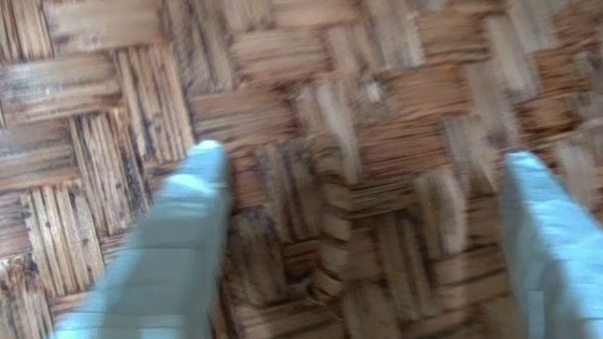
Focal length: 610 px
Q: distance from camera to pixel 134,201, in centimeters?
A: ~13.7 cm
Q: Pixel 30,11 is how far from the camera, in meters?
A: ~0.139 m
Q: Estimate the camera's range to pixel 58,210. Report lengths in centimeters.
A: ~13.3 cm
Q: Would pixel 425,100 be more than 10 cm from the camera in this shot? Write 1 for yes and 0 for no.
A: 1
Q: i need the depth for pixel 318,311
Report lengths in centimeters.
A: ~14.6 cm
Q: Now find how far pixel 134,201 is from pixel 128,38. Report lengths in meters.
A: ~0.038 m
